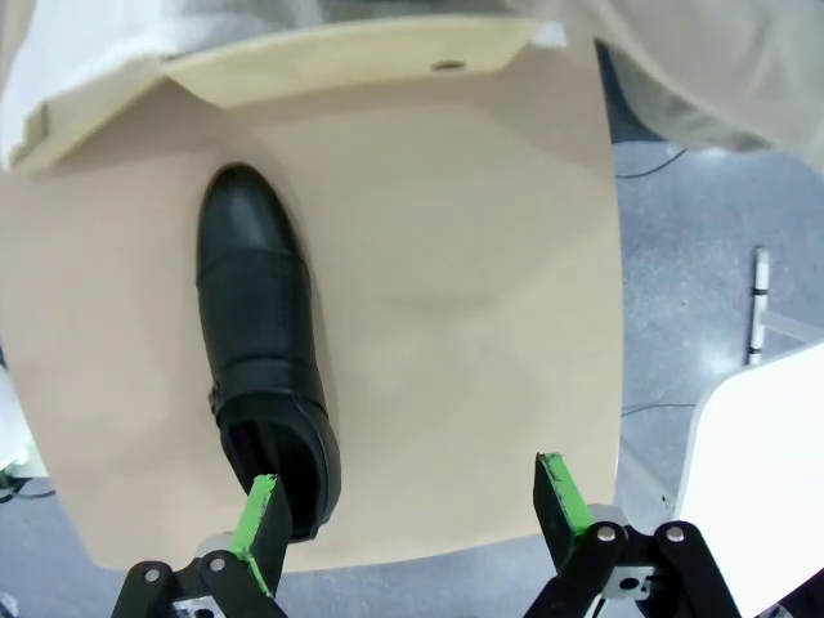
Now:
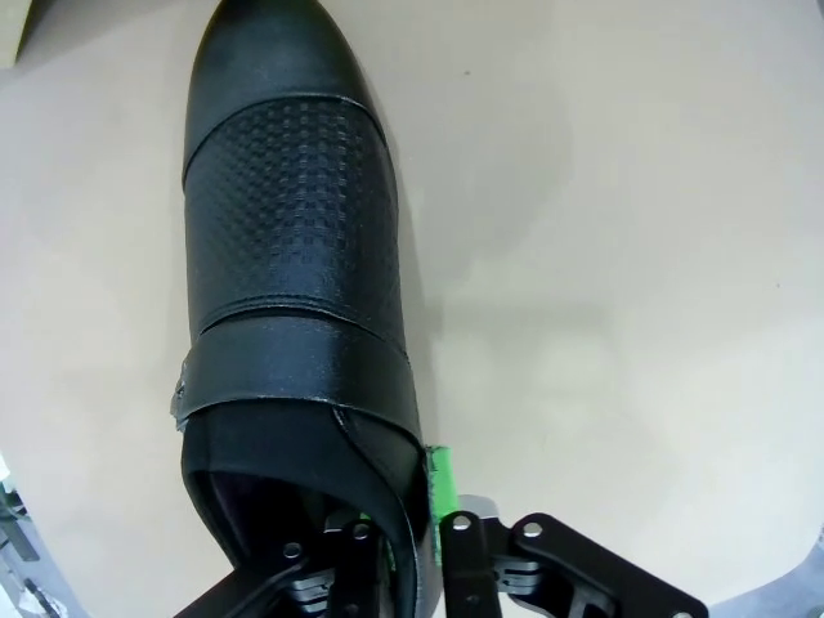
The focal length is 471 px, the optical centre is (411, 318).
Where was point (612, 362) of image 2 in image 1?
[429, 373]
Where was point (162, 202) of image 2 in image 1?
[176, 282]
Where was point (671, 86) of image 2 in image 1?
[469, 218]
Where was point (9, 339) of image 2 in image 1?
[54, 359]
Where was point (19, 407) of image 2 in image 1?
[59, 406]
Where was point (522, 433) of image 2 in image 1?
[381, 411]
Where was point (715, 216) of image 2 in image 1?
[493, 292]
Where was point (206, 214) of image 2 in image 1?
[220, 308]
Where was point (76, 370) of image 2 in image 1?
[111, 379]
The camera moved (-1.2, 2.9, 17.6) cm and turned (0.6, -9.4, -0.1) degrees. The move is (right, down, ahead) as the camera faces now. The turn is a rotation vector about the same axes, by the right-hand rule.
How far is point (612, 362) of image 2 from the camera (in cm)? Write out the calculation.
Same point in image 1: (429, 373)
Lens distortion: too large to triangulate
Depth ≈ 19.7 cm
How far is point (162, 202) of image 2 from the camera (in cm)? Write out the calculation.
Same point in image 1: (176, 282)
Lens distortion: too large to triangulate
Depth ≈ 19.6 cm
